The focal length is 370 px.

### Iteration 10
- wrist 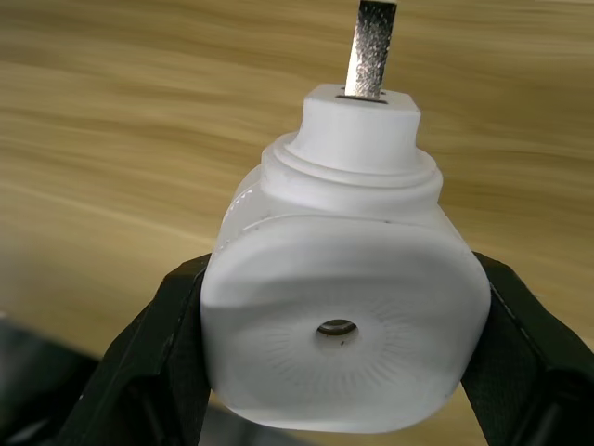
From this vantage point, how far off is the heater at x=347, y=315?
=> 7.1 cm
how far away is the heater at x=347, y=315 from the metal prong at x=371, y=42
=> 5.2 cm
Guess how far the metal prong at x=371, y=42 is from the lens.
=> 6.6 cm
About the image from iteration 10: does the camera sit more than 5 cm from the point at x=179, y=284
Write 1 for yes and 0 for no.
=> 1

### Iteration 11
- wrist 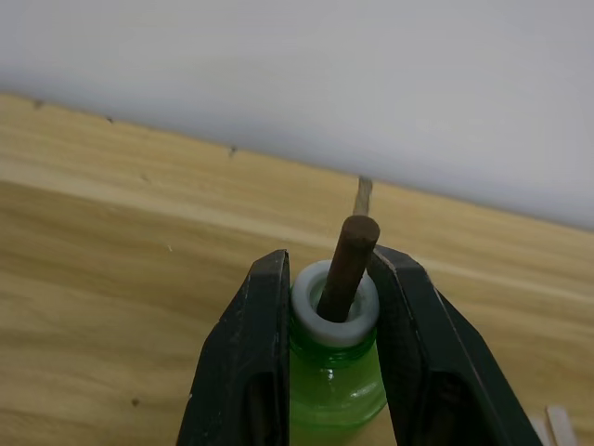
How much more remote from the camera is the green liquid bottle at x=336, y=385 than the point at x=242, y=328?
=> 2.6 cm
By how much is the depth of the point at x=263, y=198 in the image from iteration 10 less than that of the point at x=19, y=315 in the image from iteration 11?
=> 5.4 cm
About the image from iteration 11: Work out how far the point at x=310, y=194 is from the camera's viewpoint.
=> 19.7 cm
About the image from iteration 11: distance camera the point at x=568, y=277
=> 20.5 cm
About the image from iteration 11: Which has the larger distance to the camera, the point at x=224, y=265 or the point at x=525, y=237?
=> the point at x=525, y=237
